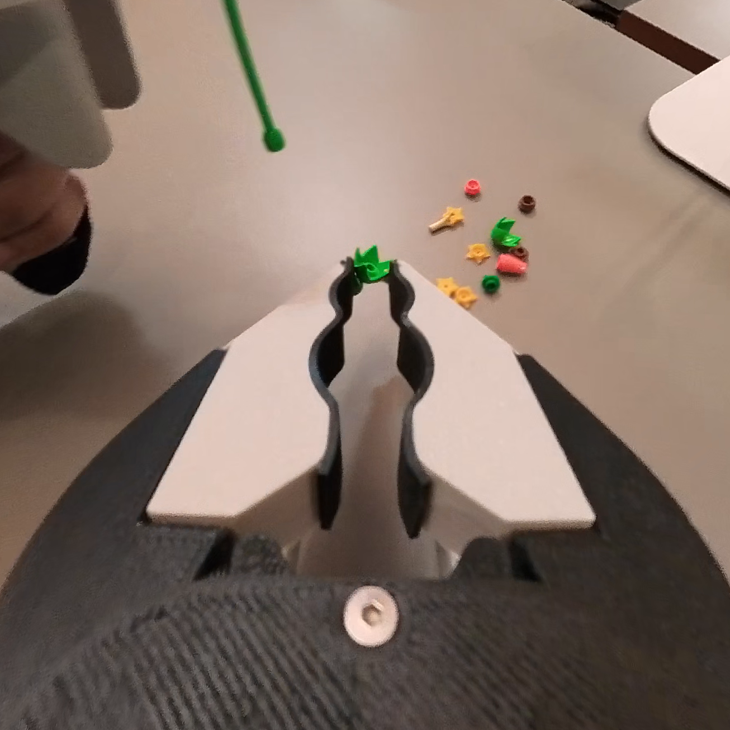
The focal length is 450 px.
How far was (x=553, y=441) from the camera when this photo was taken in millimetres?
77

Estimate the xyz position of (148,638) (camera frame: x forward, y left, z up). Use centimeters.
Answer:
(5.3, 2.3, -2.8)

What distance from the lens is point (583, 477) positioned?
2.83 inches

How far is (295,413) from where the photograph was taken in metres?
0.082

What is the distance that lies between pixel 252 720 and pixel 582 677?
0.033 metres

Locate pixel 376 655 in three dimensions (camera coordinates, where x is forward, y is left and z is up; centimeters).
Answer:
(5.2, -0.1, -2.9)

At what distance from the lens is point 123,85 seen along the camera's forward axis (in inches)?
4.86

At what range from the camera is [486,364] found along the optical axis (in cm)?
9.1

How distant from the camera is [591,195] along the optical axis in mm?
202

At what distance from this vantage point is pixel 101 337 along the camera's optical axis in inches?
7.79

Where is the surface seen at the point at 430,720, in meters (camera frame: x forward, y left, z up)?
(0.048, -0.006, -0.033)

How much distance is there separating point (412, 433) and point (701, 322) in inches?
6.33

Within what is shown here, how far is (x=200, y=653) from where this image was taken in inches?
2.05

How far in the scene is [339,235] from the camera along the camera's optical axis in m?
0.207
